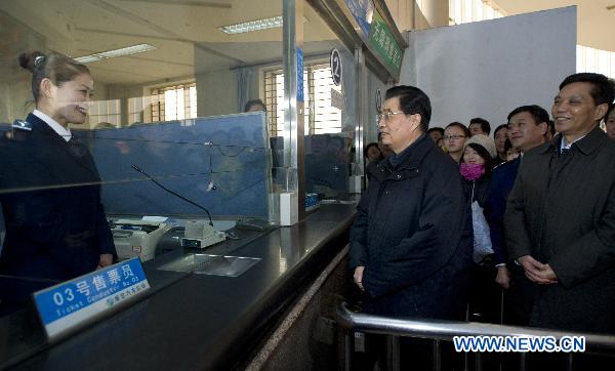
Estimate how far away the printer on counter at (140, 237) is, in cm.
133.7
